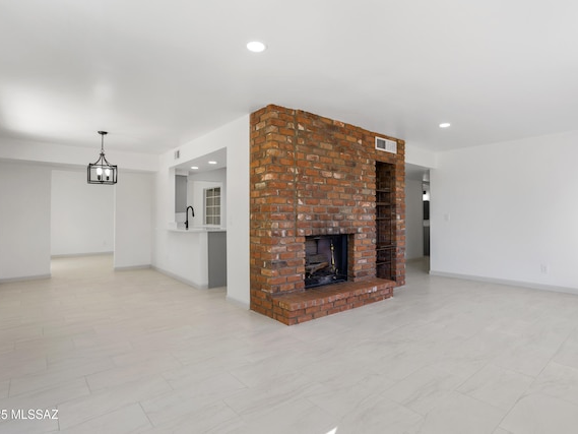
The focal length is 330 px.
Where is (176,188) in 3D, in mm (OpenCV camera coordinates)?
(-2330, -589, 6974)

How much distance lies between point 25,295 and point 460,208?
721cm

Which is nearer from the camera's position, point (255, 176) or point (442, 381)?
point (442, 381)

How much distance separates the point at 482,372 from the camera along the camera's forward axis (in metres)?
2.40

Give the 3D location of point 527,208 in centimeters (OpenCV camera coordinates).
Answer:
(378, -13, 521)

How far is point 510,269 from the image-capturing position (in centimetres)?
542

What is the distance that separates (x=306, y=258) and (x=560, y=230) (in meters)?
3.87

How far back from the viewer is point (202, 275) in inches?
209

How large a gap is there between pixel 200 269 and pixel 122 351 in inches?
96.8

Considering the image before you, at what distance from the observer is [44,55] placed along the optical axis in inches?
102

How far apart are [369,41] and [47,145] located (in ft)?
18.4

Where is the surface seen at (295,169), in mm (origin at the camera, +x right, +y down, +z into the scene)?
(72, -551, 3861)

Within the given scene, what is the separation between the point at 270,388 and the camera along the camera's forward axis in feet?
7.21

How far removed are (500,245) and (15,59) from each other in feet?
21.6

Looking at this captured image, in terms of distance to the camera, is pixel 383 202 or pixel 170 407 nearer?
pixel 170 407

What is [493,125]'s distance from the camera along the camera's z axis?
14.8 ft

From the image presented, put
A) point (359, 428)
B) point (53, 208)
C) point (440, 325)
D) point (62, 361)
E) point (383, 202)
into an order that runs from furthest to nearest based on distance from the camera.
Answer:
point (53, 208), point (383, 202), point (440, 325), point (62, 361), point (359, 428)

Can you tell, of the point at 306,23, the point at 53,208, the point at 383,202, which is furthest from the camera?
the point at 53,208

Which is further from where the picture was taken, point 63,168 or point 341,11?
point 63,168

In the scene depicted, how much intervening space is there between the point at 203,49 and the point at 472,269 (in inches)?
221

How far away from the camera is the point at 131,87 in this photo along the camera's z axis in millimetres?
3230

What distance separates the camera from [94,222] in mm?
10080

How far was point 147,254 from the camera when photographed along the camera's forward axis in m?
7.49
